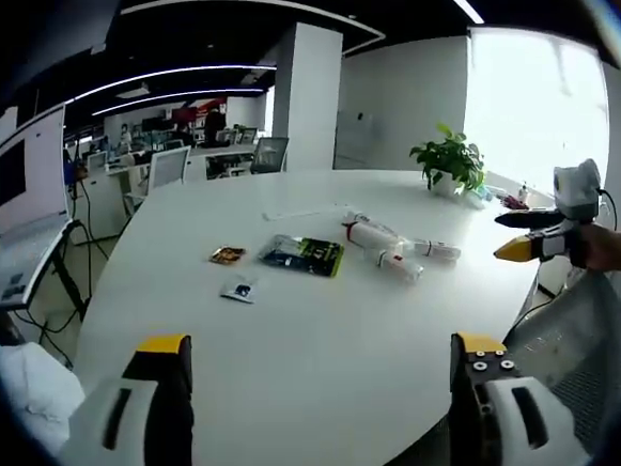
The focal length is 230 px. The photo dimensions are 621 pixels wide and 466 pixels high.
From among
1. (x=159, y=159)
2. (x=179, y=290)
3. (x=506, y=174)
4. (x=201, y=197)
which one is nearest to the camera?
(x=179, y=290)

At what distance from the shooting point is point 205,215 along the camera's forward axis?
0.627 m

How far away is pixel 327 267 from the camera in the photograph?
413mm

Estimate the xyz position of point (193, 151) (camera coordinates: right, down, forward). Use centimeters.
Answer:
(-154.8, -107.2, 255.1)

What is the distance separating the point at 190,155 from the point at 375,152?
2568mm

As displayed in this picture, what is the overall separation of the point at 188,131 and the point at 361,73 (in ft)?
11.073

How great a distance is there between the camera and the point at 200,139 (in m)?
3.471

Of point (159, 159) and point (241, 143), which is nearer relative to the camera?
point (159, 159)

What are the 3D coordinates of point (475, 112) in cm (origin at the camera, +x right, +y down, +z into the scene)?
(182.2, -137.2, 175.5)

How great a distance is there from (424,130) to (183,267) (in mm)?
2938

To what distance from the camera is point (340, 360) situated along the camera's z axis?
0.784 ft

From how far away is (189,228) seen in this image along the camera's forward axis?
0.544 metres

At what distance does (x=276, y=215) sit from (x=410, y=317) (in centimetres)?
45.6

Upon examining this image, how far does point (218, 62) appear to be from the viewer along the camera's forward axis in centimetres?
354.6

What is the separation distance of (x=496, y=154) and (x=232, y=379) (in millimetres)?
2734

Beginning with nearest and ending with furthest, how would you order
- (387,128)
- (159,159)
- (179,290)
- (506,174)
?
1. (179,290)
2. (159,159)
3. (506,174)
4. (387,128)

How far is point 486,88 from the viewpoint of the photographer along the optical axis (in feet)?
4.945

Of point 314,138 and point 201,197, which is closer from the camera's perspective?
point 201,197

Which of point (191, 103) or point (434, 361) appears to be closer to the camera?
point (434, 361)

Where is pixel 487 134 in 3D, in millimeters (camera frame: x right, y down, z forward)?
(1908, -1095, 1705)

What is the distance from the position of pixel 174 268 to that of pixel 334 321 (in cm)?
31.8

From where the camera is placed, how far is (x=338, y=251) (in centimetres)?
46.6

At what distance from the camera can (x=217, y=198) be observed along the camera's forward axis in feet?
2.528
